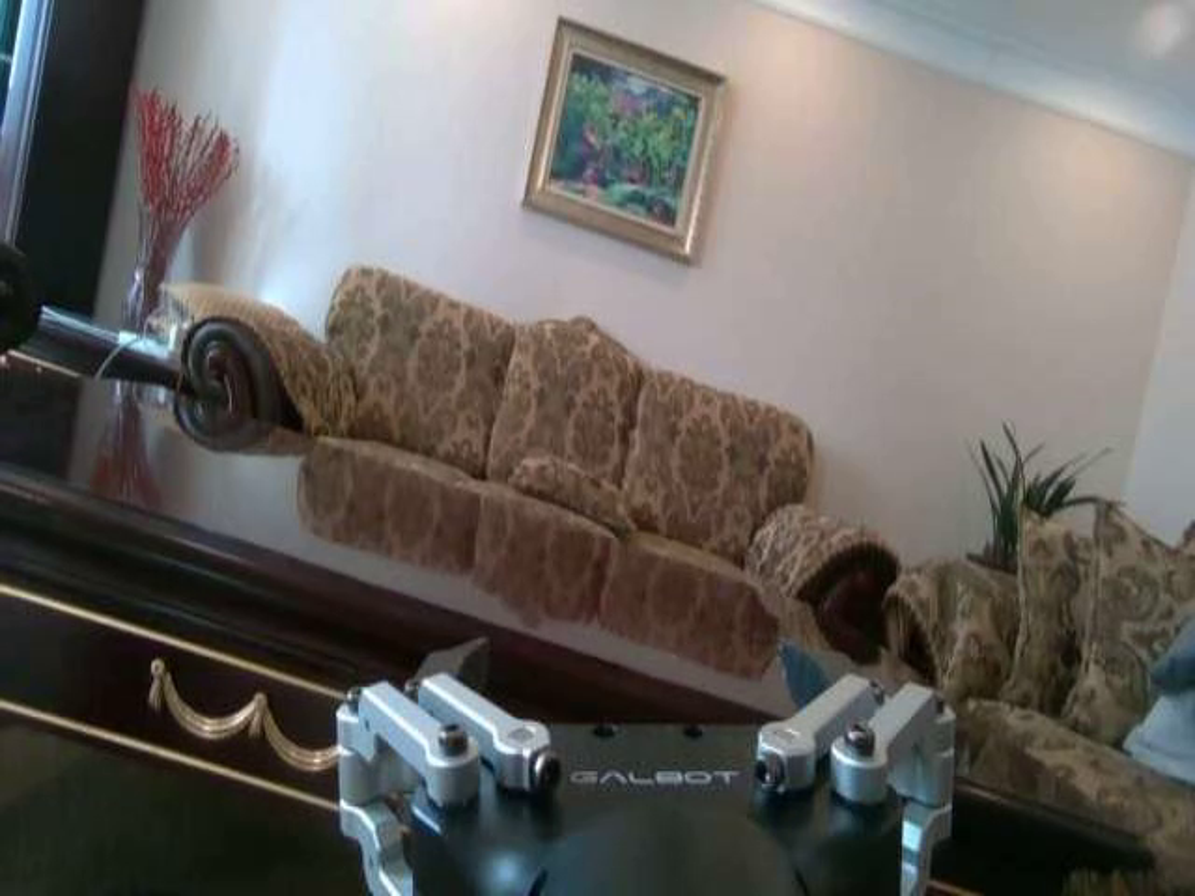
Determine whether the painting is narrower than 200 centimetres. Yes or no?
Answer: yes
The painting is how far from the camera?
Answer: 278 centimetres
